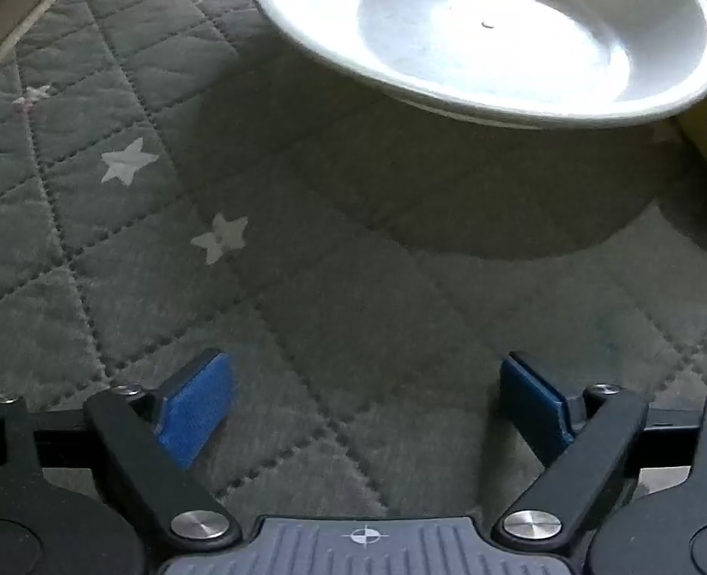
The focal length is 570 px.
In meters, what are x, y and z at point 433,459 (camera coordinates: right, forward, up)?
(0.023, 0.157, -0.050)

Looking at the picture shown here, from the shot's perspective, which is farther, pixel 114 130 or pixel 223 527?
pixel 114 130

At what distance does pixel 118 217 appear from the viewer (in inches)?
8.04

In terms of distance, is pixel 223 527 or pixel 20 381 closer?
pixel 223 527

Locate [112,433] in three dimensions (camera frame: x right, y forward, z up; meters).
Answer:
(-0.040, 0.087, -0.025)

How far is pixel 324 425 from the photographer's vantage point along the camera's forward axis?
0.164 m

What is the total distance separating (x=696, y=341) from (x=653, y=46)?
0.497ft

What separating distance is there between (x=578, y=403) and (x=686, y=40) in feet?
0.663

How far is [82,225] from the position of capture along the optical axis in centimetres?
20.2

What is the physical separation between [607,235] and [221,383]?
146 millimetres

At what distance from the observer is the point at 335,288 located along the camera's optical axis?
0.615ft

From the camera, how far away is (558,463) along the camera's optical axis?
0.259 feet

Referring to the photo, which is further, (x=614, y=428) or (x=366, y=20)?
(x=366, y=20)

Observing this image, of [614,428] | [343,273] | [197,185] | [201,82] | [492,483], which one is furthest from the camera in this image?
[201,82]

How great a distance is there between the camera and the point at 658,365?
0.168m

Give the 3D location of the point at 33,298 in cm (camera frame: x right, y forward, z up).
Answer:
(-11.8, 18.5, -0.7)

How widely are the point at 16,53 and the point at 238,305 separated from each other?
0.229 metres

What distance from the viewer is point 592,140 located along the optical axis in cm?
22.1

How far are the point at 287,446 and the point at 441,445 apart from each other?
45 millimetres

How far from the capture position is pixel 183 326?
0.181 meters

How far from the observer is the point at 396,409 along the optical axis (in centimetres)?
16.6

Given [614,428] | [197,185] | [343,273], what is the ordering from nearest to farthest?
1. [614,428]
2. [343,273]
3. [197,185]

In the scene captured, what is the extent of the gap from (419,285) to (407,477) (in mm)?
64
